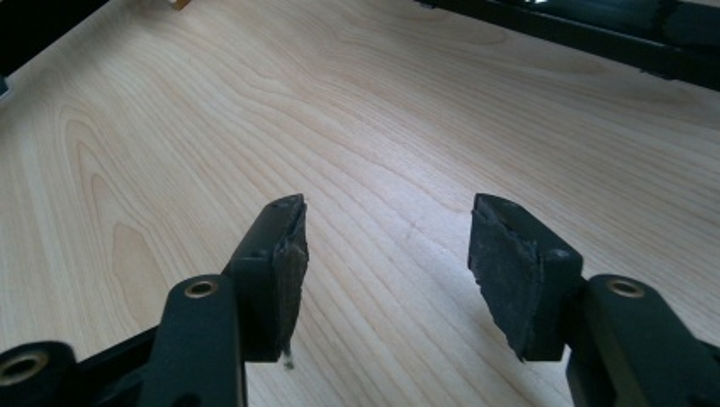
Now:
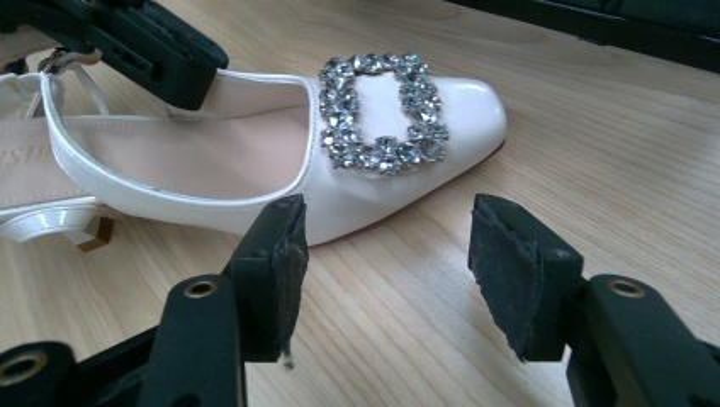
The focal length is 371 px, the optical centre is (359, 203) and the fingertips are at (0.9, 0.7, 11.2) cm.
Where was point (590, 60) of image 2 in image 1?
[654, 95]
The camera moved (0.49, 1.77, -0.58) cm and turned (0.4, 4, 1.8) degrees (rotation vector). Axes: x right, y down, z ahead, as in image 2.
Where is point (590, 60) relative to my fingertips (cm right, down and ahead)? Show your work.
In image 1: (654, 95)
Lens distortion: small
With the camera's turn undone = (654, 95) rotated by (-0.4, -4, -1.8) degrees = (610, 95)
Parallax in y = 95 - 60 = 35 px
Pixels from centre = 95 - 203 = -108 px
Depth = (focal length * move down - pixels from centre * move ahead) / parallax = (371 * 1.77 - (-108) * (-0.58)) / 35 = (656.67 - 62.64) / 35 = 594.03 / 35 = 17.0 cm
Right of the camera = (x - centre x) * depth / focal length = (590 - 359) * 17.0 / 371 = 10.6 cm
Down from the camera = (y - centre y) * depth / focal length = (60 - 203) * 17.0 / 371 = -6.6 cm
From the fingertips = (right, down, depth) - fingertips = (10.6, -6.6, 17.0) - (0.9, 0.7, 11.2) = (9.7, -7.3, 5.8) cm
Between the fingers? no
